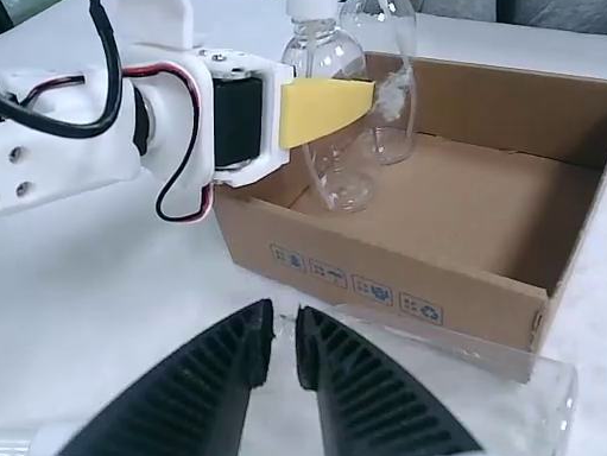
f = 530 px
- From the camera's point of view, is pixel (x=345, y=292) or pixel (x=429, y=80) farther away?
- pixel (x=429, y=80)
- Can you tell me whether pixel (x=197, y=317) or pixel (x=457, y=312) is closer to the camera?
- pixel (x=457, y=312)
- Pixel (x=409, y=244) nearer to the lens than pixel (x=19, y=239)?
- yes
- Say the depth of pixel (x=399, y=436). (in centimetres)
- 8.8 cm
